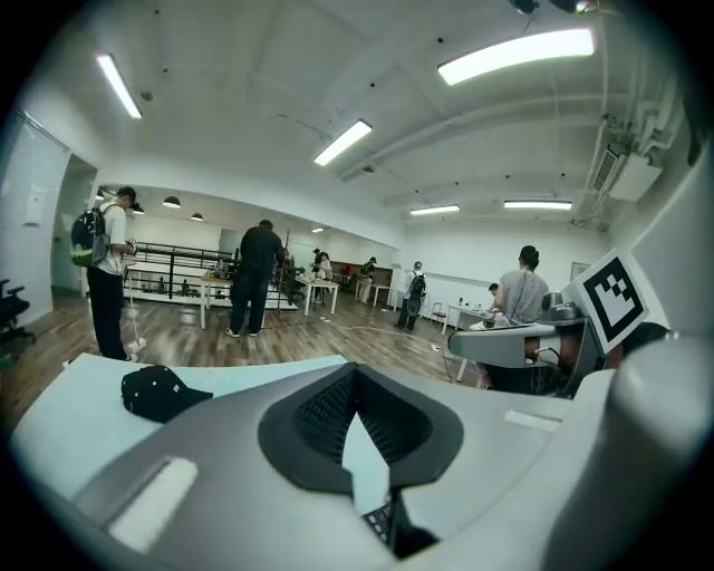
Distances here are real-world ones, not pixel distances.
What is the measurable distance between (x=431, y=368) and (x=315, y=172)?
4.526 metres

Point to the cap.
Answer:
(158, 394)

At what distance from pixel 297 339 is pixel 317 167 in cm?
372.5

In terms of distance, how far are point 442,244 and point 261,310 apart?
4885 millimetres

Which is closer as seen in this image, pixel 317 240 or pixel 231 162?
pixel 231 162

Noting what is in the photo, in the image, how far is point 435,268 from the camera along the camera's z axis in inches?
189.14

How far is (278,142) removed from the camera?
2.670m

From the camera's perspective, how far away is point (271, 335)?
2.313 meters

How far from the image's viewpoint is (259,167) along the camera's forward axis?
2732 millimetres

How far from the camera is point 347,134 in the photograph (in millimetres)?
1601

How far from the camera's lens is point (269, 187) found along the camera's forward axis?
2.975m

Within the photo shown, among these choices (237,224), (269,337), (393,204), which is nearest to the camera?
(269,337)

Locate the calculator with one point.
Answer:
[382, 522]

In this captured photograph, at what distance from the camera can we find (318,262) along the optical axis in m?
4.708

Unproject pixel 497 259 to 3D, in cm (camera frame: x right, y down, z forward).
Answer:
(356.0, -57.5, 352.2)

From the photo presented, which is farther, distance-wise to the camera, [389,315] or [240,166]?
[389,315]

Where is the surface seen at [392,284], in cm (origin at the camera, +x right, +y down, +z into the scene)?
(126.0, 11.0, 591.8)

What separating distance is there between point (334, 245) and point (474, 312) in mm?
6271

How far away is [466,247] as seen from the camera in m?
4.125
